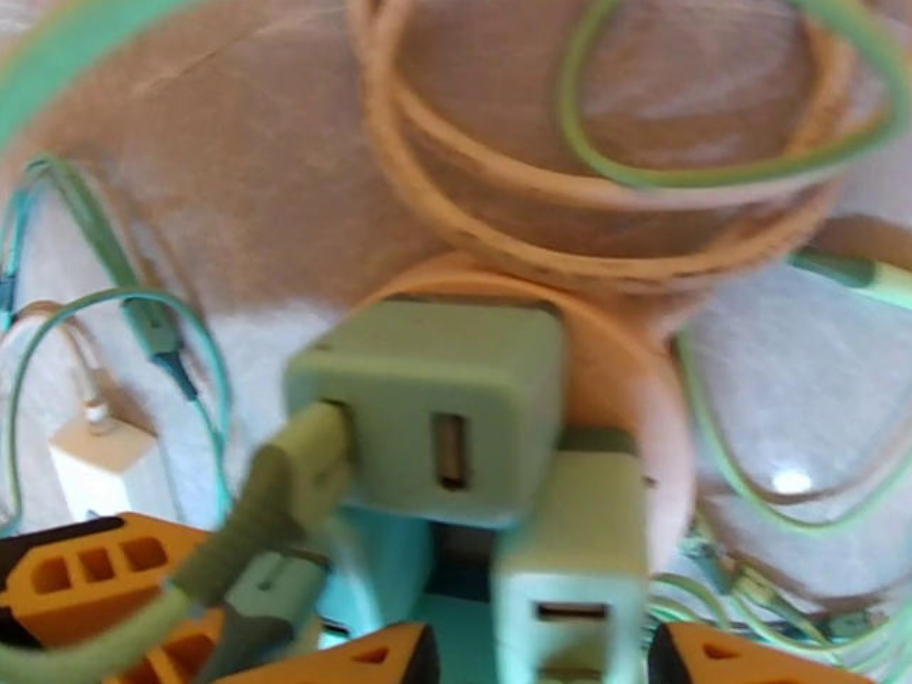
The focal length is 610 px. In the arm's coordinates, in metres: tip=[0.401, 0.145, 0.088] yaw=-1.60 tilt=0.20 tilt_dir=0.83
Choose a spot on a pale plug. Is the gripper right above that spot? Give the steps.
Pale plug: at (568, 560)
Where the gripper would land: (559, 627)
Gap right in the image: about 0.002 m
Gap up in the image: about 0.013 m
Image right, in the arm's axes = (cos(yaw), sin(yaw)) = (cos(-1.60), sin(-1.60)) = (-0.029, -1.000)
Image up, in the arm's axes = (-sin(yaw), cos(yaw)) = (1.000, -0.029)
Move = gap right * image right + gap up * image up = 0.002 * (-0.029, -1.000) + 0.013 * (1.000, -0.029) = (0.013, -0.002) m
Goal = tip + move = (0.401, 0.145) + (0.013, -0.002) = (0.414, 0.143) m
Length of the move = sqrt(0.013^2 + (-0.002)^2) = 0.013 m
Lined up (within 0.02 m)? 0.013 < 0.02, so yes
